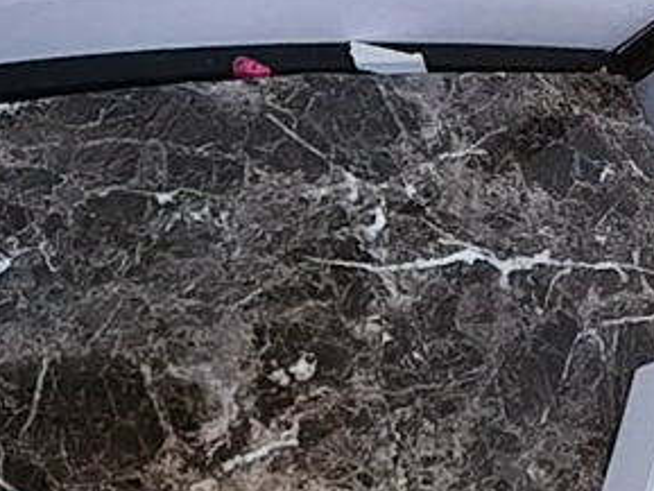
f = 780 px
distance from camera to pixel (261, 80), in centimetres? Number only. 45.2
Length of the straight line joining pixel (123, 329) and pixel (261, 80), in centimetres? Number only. 18.1
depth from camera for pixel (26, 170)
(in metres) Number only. 0.352
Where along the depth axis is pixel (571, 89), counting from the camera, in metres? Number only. 0.627
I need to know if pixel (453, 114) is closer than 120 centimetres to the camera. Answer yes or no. yes
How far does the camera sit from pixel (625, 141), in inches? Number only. 25.2
